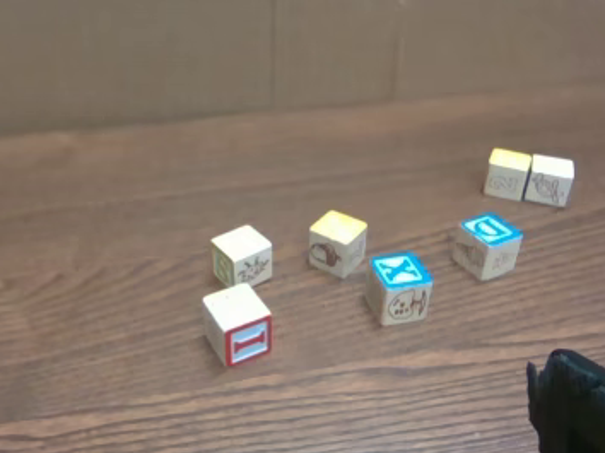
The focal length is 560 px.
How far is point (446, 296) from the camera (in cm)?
36.1
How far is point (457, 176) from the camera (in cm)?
49.4
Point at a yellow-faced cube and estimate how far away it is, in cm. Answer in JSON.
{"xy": [339, 231], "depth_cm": 37.5}
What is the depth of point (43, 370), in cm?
31.5
